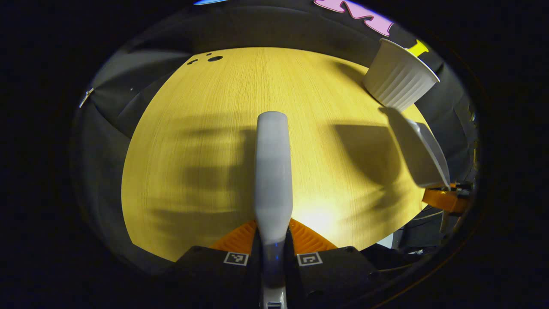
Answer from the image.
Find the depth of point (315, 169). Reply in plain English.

Roughly 0.194 m.

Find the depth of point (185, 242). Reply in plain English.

Roughly 0.137 m.

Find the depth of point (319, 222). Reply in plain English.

Roughly 0.167 m.

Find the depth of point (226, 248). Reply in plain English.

Roughly 0.076 m.

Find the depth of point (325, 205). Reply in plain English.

Roughly 0.176 m.

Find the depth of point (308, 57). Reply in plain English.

Roughly 0.335 m.

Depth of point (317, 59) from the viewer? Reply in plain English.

Roughly 0.335 m from the viewpoint.

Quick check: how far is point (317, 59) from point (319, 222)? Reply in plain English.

My estimate is 0.517 m.

